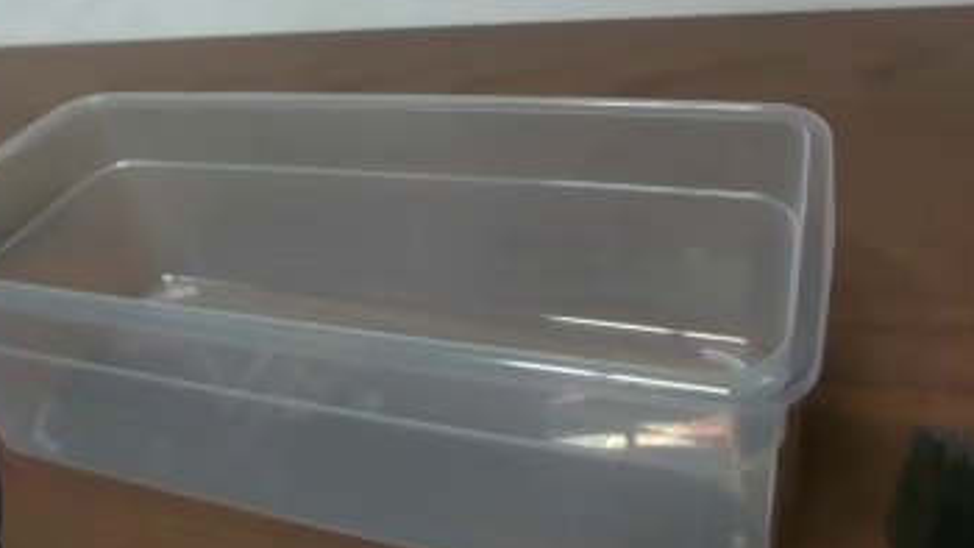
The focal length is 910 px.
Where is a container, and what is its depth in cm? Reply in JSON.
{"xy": [274, 254], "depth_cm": 40.3}
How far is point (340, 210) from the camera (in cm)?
37.5
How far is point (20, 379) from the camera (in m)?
0.314
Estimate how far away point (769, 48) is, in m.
0.541
